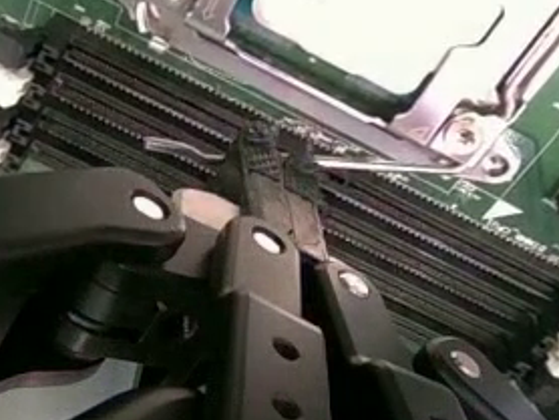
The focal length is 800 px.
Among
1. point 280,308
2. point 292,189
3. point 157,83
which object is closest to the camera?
point 280,308

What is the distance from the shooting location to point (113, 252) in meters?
0.104

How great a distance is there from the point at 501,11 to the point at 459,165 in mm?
36

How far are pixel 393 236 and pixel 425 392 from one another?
0.100 meters

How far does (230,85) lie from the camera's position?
7.11 inches

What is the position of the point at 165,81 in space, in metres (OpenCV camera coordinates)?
(-0.026, -0.029, 0.179)

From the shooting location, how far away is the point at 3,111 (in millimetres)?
175

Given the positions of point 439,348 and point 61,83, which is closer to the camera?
point 439,348

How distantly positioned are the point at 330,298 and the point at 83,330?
40 mm

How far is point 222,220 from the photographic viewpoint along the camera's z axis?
130 millimetres

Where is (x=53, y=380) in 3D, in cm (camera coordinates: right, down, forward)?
(-3.1, 2.3, 10.6)

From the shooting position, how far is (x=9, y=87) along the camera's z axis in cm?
16.8

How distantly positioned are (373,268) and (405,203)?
0.067ft

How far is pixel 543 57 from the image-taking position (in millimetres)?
166

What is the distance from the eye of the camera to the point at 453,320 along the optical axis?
0.209 metres

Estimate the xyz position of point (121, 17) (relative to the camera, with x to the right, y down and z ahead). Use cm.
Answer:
(-3.5, -4.2, 17.5)

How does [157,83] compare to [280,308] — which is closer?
[280,308]

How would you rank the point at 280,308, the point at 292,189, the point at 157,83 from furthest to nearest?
the point at 157,83 > the point at 292,189 > the point at 280,308

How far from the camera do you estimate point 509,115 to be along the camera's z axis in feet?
0.571

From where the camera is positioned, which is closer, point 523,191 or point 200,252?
point 200,252

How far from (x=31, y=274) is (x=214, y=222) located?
40 mm

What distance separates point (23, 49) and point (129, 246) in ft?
0.247

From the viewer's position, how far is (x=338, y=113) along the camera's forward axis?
0.182m
